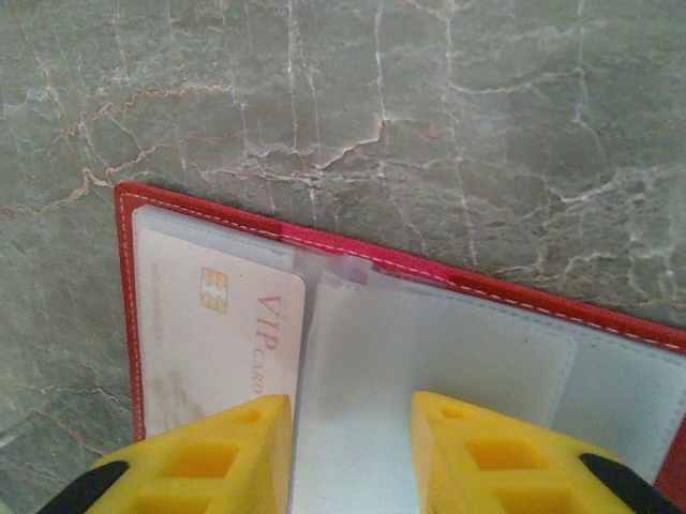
To line the gripper up with the pale pink credit card, it should move 3.7 centimetres to the left and 0.4 centimetres up.
Measured left/right from the fingertips, the card holder at (384, 323) sits 0.8 centimetres to the right.
In the pointing direction, the distance still to close between the jaws and the pale pink credit card is 3.1 centimetres.
Looking through the camera, the card holder at (384, 323) is about 9.6 centimetres away.
